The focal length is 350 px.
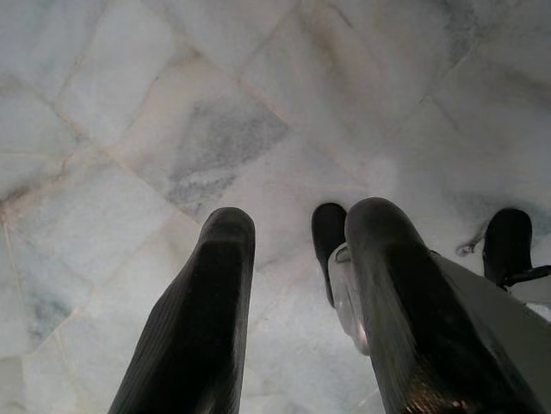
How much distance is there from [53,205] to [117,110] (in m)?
0.226

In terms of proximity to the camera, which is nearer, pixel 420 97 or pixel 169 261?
pixel 420 97

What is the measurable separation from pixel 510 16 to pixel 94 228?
2.752ft

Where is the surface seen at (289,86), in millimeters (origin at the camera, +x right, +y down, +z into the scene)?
(17, -215, 624)

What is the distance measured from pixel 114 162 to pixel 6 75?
0.269 m

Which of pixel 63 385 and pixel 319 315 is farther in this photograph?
pixel 63 385

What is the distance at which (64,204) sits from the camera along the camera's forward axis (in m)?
0.679

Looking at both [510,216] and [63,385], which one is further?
[63,385]

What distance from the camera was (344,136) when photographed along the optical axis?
2.048 ft

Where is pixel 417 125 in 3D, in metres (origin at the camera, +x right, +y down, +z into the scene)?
(0.241, -0.143, 0.614)

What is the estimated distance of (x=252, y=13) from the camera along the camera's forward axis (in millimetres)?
619

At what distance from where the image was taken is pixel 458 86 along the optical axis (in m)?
0.604

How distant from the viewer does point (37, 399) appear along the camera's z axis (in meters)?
0.719

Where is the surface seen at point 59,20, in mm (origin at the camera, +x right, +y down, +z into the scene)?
(-412, -349, 650)

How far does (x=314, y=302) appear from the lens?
651 millimetres

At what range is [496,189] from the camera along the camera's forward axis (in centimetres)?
61.2

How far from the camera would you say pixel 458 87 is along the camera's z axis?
23.78 inches

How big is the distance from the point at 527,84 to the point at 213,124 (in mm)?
548

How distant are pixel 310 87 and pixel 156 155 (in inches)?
12.20

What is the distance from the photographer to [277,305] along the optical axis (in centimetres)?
65.7

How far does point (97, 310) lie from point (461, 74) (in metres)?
0.807
